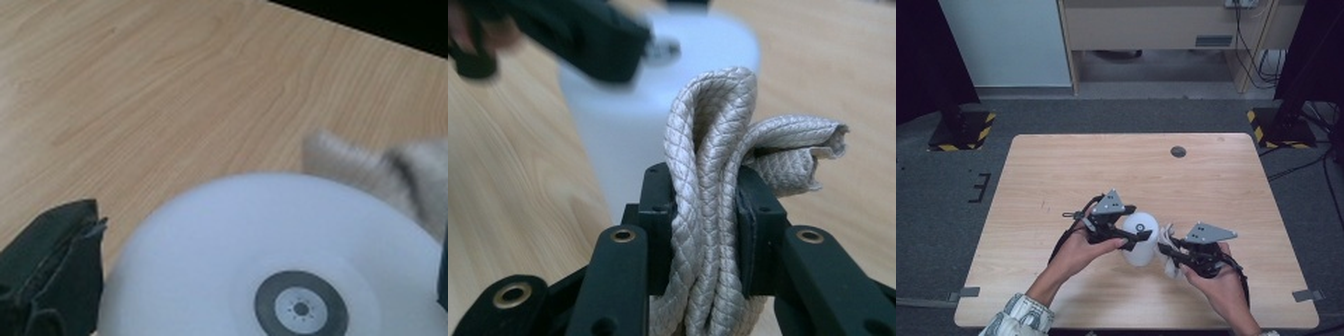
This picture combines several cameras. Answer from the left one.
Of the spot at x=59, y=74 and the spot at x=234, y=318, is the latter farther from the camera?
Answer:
No
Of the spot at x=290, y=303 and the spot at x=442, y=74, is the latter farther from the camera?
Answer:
Yes
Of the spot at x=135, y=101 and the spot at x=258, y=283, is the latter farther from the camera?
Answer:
No
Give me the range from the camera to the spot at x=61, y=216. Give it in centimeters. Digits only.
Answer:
8.6
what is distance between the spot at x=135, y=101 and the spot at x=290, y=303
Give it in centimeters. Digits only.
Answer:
27.6
